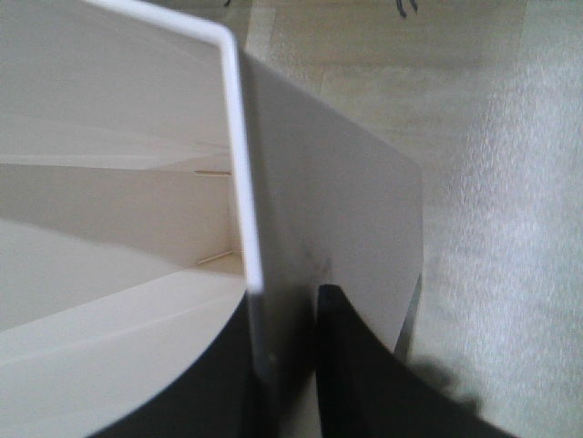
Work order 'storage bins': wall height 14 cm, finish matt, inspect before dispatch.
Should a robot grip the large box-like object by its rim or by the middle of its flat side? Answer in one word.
Rim
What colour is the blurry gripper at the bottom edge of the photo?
Black
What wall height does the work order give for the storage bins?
The work order gives a wall height of 14 cm.
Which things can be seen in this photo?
A large white box-like object, a dark blurry gripper, a greyish-brown surface and a small dark item at the top edge are in view.
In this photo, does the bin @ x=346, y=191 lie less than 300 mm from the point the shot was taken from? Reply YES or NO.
YES
